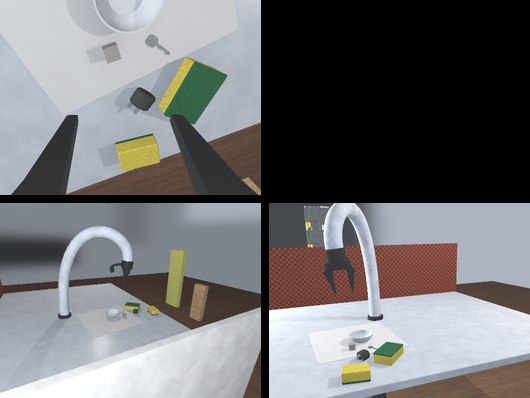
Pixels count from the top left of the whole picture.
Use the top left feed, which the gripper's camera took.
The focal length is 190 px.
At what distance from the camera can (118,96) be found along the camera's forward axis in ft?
1.268

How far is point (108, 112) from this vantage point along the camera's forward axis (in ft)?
1.311

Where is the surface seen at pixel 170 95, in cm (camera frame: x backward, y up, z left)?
(-38.5, 0.3, -7.6)

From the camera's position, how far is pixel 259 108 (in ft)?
1.565

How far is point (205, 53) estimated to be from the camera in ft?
1.260

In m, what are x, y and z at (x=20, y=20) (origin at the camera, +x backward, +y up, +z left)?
(-0.289, 0.122, 0.175)

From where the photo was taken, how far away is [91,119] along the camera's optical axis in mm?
398

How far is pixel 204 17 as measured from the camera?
35.1cm

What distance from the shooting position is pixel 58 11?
29.5cm

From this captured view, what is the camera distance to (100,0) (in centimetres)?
28.9

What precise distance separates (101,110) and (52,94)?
0.103 metres
